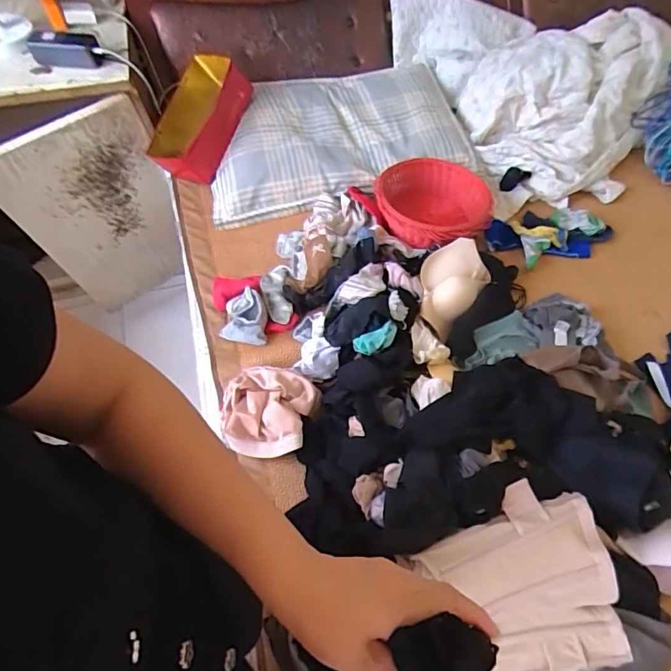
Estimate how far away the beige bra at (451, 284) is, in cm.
100.3
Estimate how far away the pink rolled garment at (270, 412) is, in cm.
86.1
